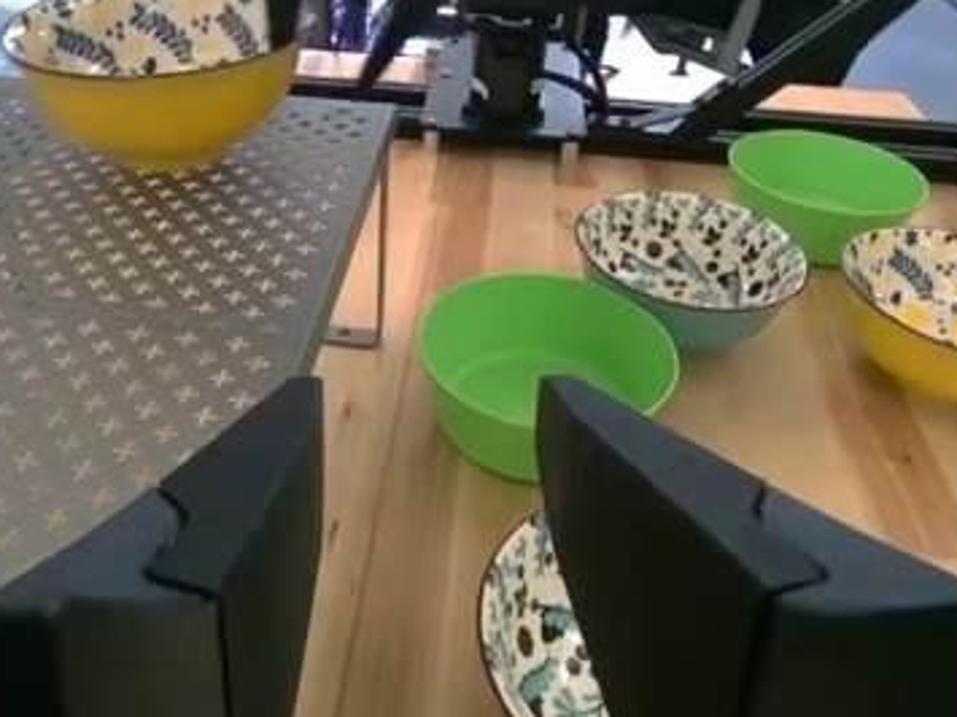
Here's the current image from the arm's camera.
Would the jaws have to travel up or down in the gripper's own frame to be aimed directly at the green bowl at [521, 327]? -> down
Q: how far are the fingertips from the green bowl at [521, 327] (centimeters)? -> 36.3
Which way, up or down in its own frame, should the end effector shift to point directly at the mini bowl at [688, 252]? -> down
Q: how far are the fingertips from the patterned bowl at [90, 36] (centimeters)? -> 33.0
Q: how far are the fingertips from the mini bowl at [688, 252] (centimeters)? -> 44.9
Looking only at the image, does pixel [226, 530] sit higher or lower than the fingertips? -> lower
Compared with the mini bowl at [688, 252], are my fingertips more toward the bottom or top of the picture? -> bottom
